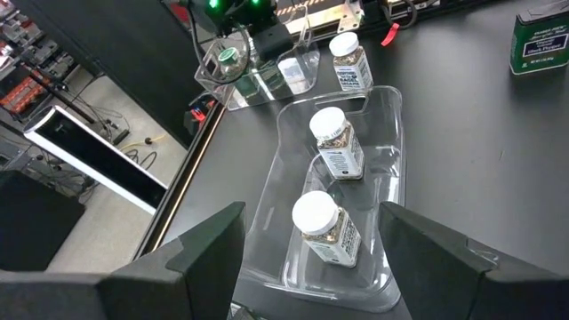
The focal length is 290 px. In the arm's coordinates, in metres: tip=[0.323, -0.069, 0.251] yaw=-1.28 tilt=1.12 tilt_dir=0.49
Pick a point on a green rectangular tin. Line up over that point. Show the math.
Green rectangular tin: pixel (540, 39)
Where the gripper would land: below the image
Error right in the image ≈ 0.256 m
Error up in the image ≈ 0.297 m
Image right, in the arm's axes = (cos(yaw), sin(yaw)) = (cos(-1.28), sin(-1.28)) = (0.287, -0.958)
Image up, in the arm's axes = (-sin(yaw), cos(yaw)) = (0.958, 0.287)
Move = error right * image right + error up * image up = 0.256 * (0.287, -0.958) + 0.297 * (0.958, 0.287) = (0.358, -0.160) m
Goal = tip + move = (0.323, -0.069) + (0.358, -0.160) = (0.681, -0.229) m
Distance to move = sqrt(0.358^2 + (-0.160)^2) = 0.392 m
Lined up before the move (within 0.02 m)? 0.392 >= 0.02, so no
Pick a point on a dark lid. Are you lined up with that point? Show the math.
Dark lid: pixel (536, 16)
Where the gripper would land: below the image
Error right in the image ≈ 0.250 m
Error up in the image ≈ 0.304 m
Image right, in the arm's axes = (cos(yaw), sin(yaw)) = (cos(-1.28), sin(-1.28)) = (0.287, -0.958)
Image up, in the arm's axes = (-sin(yaw), cos(yaw)) = (0.958, 0.287)
Move = error right * image right + error up * image up = 0.250 * (0.287, -0.958) + 0.304 * (0.958, 0.287) = (0.363, -0.152) m
Goal = tip + move = (0.323, -0.069) + (0.363, -0.152) = (0.686, -0.221) m
Distance to move = sqrt(0.363^2 + (-0.152)^2) = 0.394 m
Lined up (within 0.02 m)? 0.394 >= 0.02, so no
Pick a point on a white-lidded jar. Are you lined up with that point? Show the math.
White-lidded jar: pixel (321, 219)
Where the gripper would land: below the image
Error right in the image ≈ -0.038 m
Error up in the image ≈ 0.087 m
Image right, in the arm's axes = (cos(yaw), sin(yaw)) = (cos(-1.28), sin(-1.28)) = (0.287, -0.958)
Image up, in the arm's axes = (-sin(yaw), cos(yaw)) = (0.958, 0.287)
Move = error right * image right + error up * image up = -0.038 * (0.287, -0.958) + 0.087 * (0.958, 0.287) = (0.072, 0.061) m
Goal = tip + move = (0.323, -0.069) + (0.072, 0.061) = (0.395, -0.008) m
Distance to move = sqrt(0.072^2 + 0.061^2) = 0.094 m
Lined up (within 0.02 m)? 0.094 >= 0.02, so no
